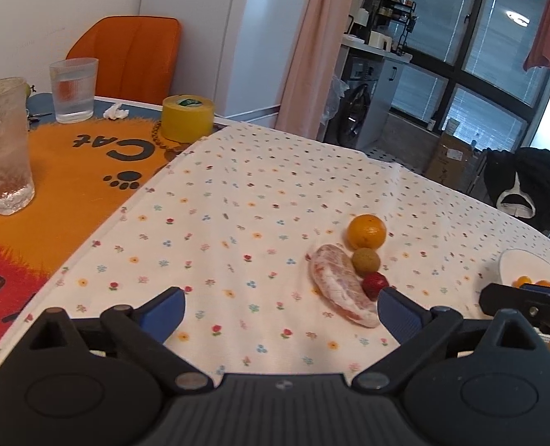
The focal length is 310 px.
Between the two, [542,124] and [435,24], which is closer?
[542,124]

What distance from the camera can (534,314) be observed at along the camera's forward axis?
4.70 inches

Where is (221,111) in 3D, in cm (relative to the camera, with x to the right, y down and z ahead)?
(-16.9, -34.5, 91.3)

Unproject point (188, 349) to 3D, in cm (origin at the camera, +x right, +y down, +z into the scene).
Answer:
(-5.6, 8.2, 18.4)

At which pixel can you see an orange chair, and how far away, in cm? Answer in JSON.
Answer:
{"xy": [132, 55], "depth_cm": 84.0}

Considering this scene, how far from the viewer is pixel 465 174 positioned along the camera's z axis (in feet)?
7.032

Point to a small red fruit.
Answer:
(374, 285)

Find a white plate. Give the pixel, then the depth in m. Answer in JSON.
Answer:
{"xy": [512, 267], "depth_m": 0.293}

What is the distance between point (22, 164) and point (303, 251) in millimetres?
296

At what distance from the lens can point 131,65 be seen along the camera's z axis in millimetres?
846

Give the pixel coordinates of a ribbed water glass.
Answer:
(74,89)

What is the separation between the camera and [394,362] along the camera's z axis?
6.5cm

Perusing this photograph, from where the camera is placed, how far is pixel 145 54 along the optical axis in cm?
82.4

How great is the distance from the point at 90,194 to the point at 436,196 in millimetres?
491

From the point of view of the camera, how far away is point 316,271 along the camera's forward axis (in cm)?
24.7

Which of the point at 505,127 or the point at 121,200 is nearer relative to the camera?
the point at 121,200

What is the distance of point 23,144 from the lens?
224 millimetres

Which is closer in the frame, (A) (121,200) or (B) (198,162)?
(A) (121,200)

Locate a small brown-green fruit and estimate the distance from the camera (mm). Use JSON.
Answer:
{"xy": [366, 261], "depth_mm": 264}

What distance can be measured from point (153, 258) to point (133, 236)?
0.031m

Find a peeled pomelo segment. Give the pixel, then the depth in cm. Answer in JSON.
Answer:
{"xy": [339, 289], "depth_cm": 22.9}

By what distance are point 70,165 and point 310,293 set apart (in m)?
0.316

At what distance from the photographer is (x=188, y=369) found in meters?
0.065
